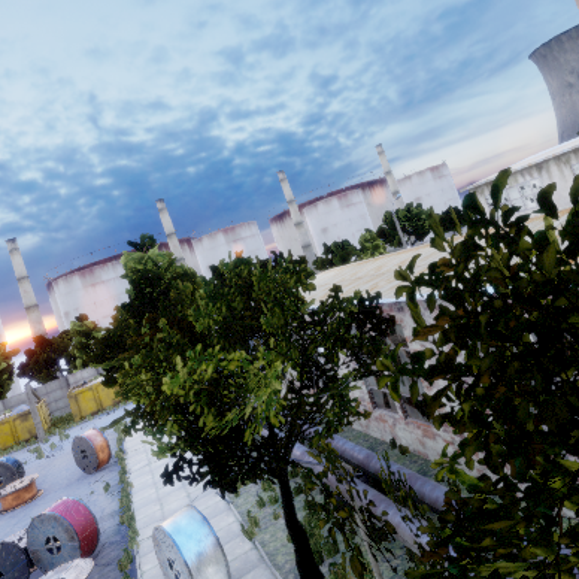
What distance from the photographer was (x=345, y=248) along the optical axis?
65.2m

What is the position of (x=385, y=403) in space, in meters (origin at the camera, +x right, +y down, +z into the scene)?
(4.10, 4.65, 20.85)

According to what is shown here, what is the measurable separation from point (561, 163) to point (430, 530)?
3537cm

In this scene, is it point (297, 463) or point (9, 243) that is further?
point (9, 243)

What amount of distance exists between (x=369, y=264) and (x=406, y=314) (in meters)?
10.5

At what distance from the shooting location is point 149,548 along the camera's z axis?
16317 mm

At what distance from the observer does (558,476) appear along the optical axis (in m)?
2.03

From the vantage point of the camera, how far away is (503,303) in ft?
6.93

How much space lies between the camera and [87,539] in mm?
16473

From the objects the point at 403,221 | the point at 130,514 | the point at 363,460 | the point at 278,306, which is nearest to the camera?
the point at 278,306

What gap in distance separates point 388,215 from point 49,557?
61929mm

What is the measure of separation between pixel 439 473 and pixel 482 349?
40.8 inches

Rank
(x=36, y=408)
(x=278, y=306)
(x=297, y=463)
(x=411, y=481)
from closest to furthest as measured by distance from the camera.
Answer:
1. (x=278, y=306)
2. (x=297, y=463)
3. (x=411, y=481)
4. (x=36, y=408)

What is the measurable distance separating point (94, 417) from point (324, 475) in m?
43.7

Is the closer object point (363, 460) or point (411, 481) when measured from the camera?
point (411, 481)

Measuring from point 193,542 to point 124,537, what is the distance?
727 centimetres

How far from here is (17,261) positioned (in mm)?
76642

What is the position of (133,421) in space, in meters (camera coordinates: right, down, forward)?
(-3.38, 2.79, 10.97)

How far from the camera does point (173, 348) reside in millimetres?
11005

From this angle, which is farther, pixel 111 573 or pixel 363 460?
pixel 111 573

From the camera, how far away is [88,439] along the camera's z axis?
26468 mm

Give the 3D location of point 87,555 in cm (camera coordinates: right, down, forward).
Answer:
(-643, 835, 1671)

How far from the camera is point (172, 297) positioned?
22037mm
